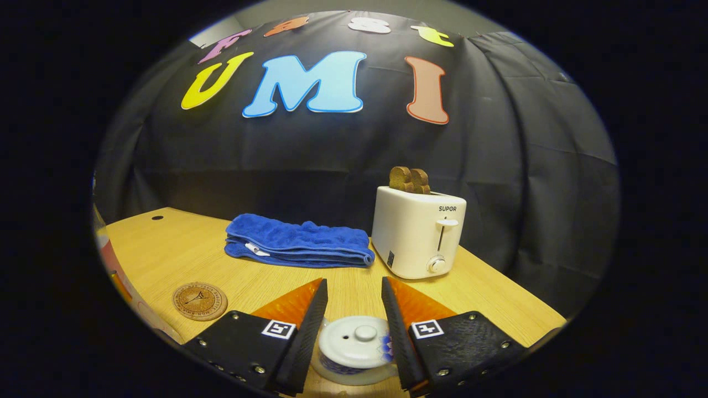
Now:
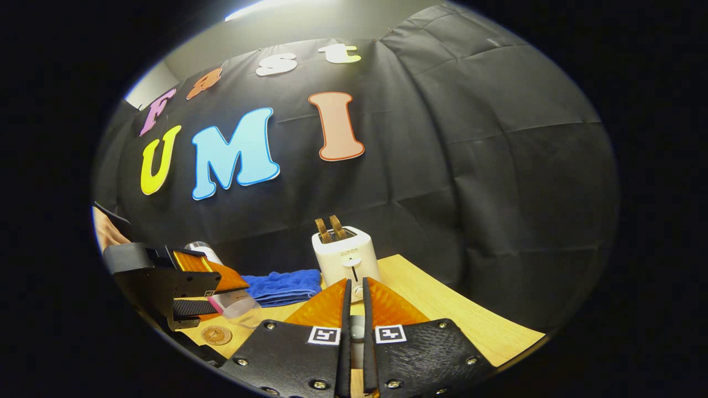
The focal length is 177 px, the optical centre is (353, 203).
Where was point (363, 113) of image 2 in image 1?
[451, 90]
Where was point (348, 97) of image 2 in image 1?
[442, 71]
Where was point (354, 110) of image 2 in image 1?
[444, 83]
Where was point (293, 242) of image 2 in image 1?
[347, 191]
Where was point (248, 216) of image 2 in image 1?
[305, 147]
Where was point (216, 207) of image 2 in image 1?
[268, 128]
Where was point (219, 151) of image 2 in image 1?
[294, 75]
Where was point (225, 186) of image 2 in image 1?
[290, 107]
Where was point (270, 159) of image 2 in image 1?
[354, 94]
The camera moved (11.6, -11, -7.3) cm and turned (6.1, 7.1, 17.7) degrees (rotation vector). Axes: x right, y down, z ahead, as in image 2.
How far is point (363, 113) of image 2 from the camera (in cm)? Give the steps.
Same point in image 1: (451, 90)
Lens distortion: too large to triangulate
Depth by eye ~ 61.1 cm
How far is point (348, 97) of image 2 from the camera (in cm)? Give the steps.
Same point in image 1: (442, 71)
Lens distortion: too large to triangulate
Depth by eye ~ 59.5 cm
